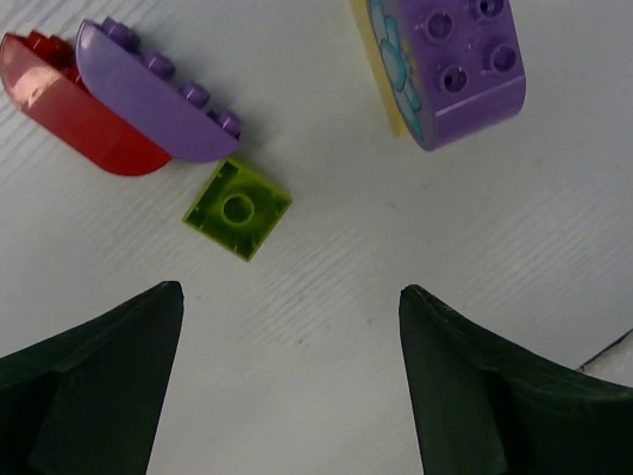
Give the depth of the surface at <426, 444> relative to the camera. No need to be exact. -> 12 centimeters
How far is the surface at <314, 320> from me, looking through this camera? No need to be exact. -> 23 centimeters
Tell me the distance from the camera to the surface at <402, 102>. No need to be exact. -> 17 centimeters
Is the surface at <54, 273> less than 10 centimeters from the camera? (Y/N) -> N
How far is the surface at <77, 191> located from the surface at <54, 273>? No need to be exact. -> 4 centimeters
